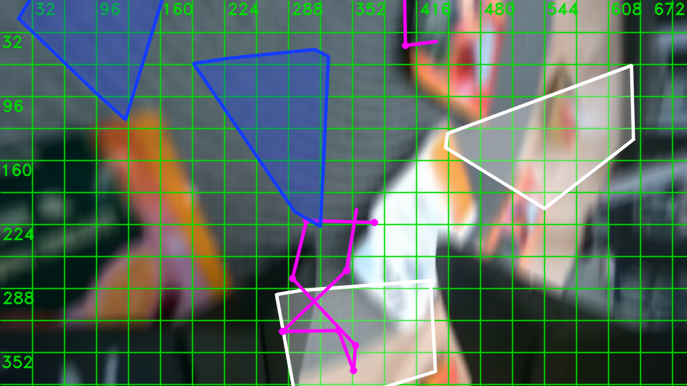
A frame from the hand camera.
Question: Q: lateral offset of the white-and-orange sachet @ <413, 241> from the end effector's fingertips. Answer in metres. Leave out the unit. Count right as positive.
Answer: 0.019

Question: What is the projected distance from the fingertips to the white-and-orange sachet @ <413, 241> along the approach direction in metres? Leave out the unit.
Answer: 0.037

